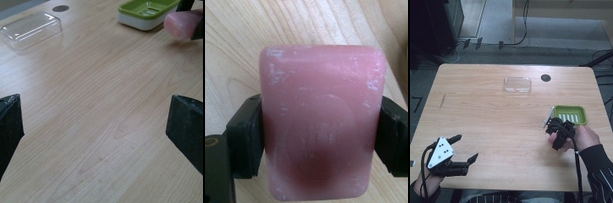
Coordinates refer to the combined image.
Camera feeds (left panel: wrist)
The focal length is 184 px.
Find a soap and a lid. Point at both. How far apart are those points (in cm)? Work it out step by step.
Soap: pixel (185, 22), depth ≈ 30.4 cm
Lid: pixel (31, 29), depth ≈ 42.0 cm
Gap across the image ≈ 28.7 cm
Depth gap = 42.0 − 30.4 = 11.6 cm
Distance = √(gap across the image² + depth gap²) = √(28.7² + 11.6²) = 31.0 cm
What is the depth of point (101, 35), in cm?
40.5
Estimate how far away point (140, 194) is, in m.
0.19
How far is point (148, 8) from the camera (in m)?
0.43
